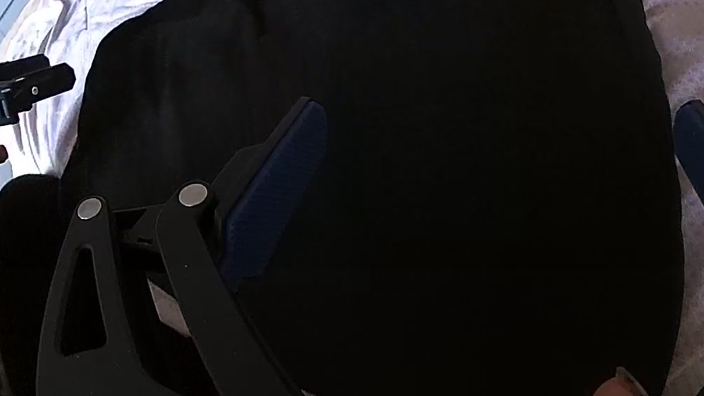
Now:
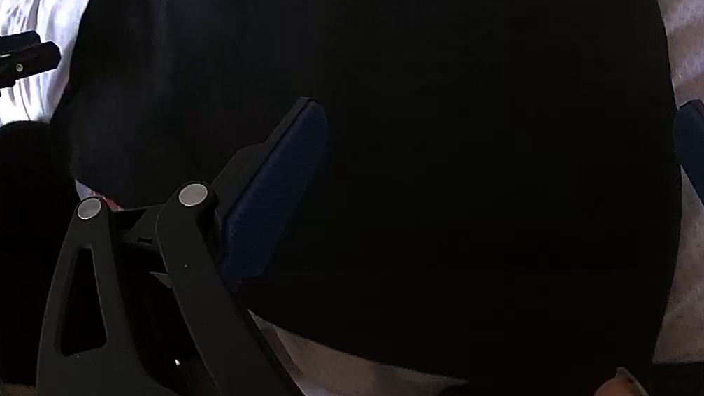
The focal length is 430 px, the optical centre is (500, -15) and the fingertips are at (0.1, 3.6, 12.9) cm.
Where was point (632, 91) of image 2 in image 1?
[635, 170]
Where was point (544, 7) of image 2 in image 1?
[547, 84]
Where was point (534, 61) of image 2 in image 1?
[538, 141]
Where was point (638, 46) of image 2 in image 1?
[643, 122]
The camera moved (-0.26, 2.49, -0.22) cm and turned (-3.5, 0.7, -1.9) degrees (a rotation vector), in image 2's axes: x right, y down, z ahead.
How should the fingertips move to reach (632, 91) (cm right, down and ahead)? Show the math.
Same point in image 1: (635, 170)
Lens distortion: too large to triangulate
Estimated depth ≈ 16.2 cm
Right of the camera ≈ 5.2 cm
Down from the camera ≈ 4.2 cm
From the fingertips = (right, down, depth) - fingertips = (5.2, 4.2, 16.2) - (0.1, 3.6, 12.9) = (5.1, 0.6, 3.3) cm
Between the fingers? no
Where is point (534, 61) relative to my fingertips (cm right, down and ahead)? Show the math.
Same point in image 1: (538, 141)
Lens distortion: too large to triangulate
Estimated depth ≈ 18.2 cm
Right of the camera = (x - centre x) · depth / focal length = (534 - 500) · 18.2 / 430 = 1.4 cm
Down from the camera = (y - centre y) · depth / focal length = (61 - (-15)) · 18.2 / 430 = 3.2 cm
From the fingertips = (right, down, depth) - fingertips = (1.4, 3.2, 18.2) - (0.1, 3.6, 12.9) = (1.3, -0.4, 5.3) cm
Between the fingers? no
